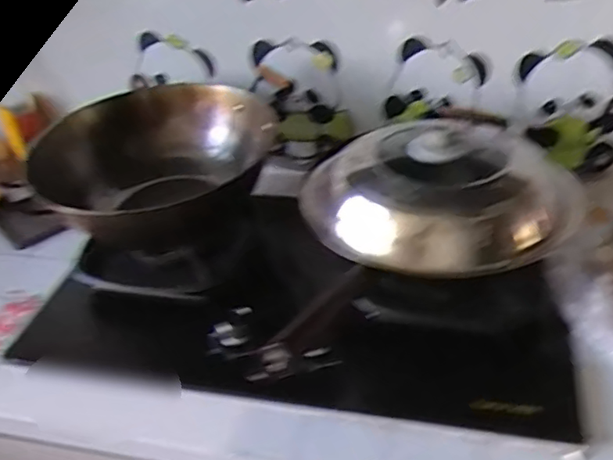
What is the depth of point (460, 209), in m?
0.714
